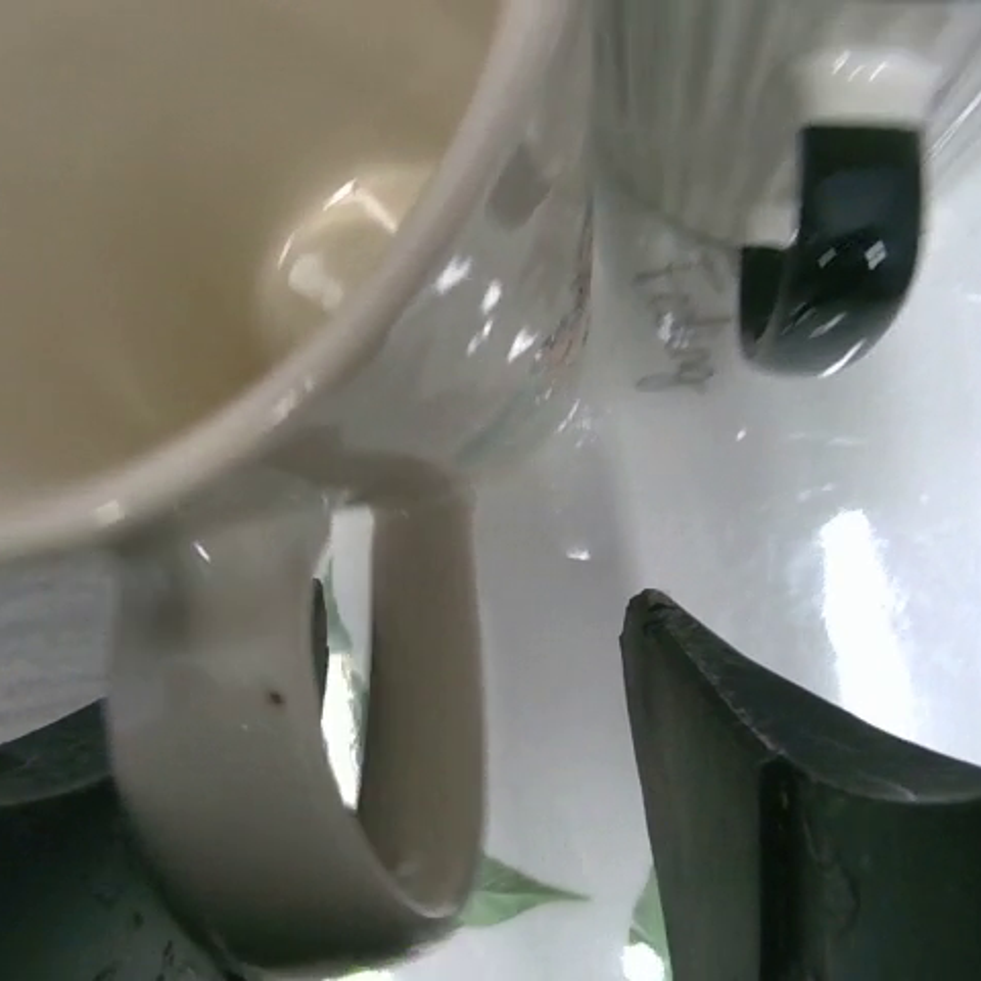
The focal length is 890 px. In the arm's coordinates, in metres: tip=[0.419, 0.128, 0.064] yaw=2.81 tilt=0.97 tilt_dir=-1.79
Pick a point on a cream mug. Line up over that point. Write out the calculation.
Cream mug: at (113, 274)
Spot straight below the gripper: (507, 602)
Gap right in the image: about -0.050 m
Gap up in the image: about 0.051 m
Image right, in the arm's axes = (cos(yaw), sin(yaw)) = (cos(2.81), sin(2.81)) = (-0.946, 0.326)
Image up, in the arm's axes = (-sin(yaw), cos(yaw)) = (-0.326, -0.946)
Move = gap right * image right + gap up * image up = -0.050 * (-0.946, 0.326) + 0.051 * (-0.326, -0.946) = (0.031, -0.065) m
Target = tip + move = (0.419, 0.128) + (0.031, -0.065) = (0.450, 0.063) m
Distance to move = sqrt(0.031^2 + (-0.065)^2) = 0.072 m
Lined up to begin with (within 0.02 m)? 0.072 >= 0.02, so no
